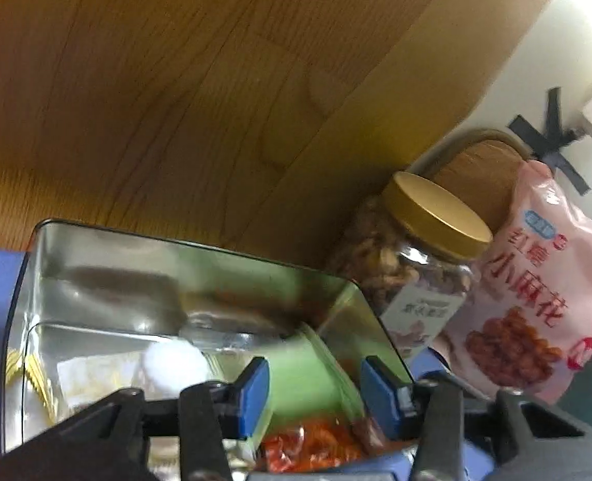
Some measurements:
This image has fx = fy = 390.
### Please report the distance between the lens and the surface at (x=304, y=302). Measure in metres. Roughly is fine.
0.26 metres

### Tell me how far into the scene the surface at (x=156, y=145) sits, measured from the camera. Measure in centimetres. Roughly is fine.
23 centimetres

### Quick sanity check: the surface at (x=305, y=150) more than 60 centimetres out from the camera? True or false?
false

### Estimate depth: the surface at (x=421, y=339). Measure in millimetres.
289 millimetres

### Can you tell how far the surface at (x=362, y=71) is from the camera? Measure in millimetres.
227 millimetres

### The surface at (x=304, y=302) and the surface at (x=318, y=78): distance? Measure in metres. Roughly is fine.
0.15 metres

